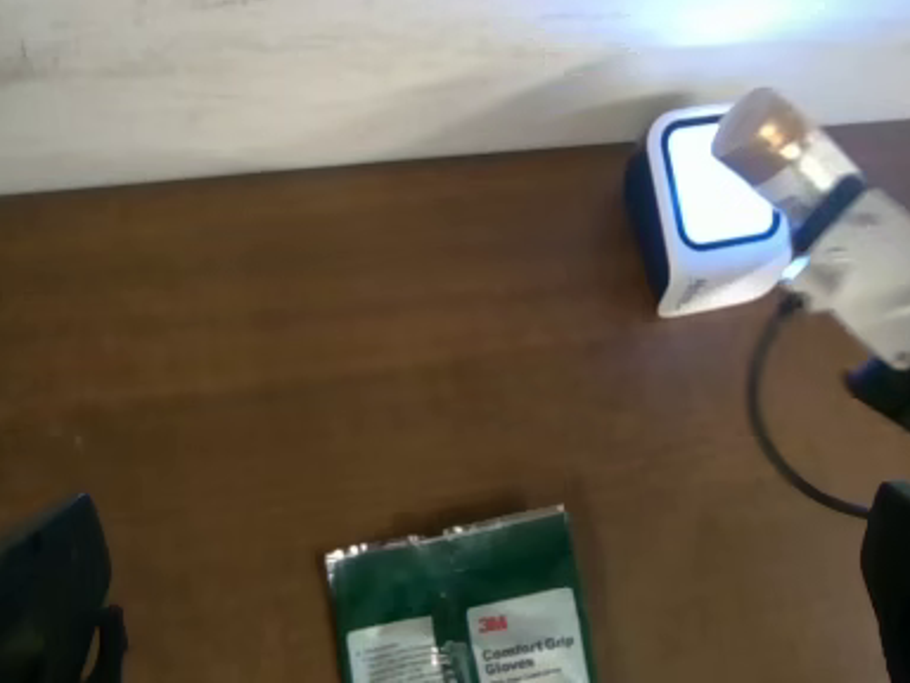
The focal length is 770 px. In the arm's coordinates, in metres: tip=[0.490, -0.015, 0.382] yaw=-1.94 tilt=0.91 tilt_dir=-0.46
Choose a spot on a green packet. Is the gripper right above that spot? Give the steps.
Green packet: pixel (458, 603)
Spot straight below the gripper: (408, 605)
Gap right in the picture ≈ 0.028 m
Gap up in the picture ≈ 0.002 m
Picture right, in the arm's axes = (cos(yaw), sin(yaw)) = (cos(-1.94), sin(-1.94)) = (-0.361, -0.933)
Picture up, in the arm's axes = (-sin(yaw), cos(yaw)) = (0.933, -0.361)
Move = gap right · picture right + gap up · picture up = 0.028 · (-0.361, -0.933) + 0.002 · (0.933, -0.361) = (-0.008, -0.027) m
Goal = tip + move = (0.490, -0.015) + (-0.008, -0.027) = (0.482, -0.042) m
Distance to move = √((-0.008)² + (-0.027)²) = 0.028 m
Lined up (within 0.02 m)? 0.028 ≥ 0.02, so no
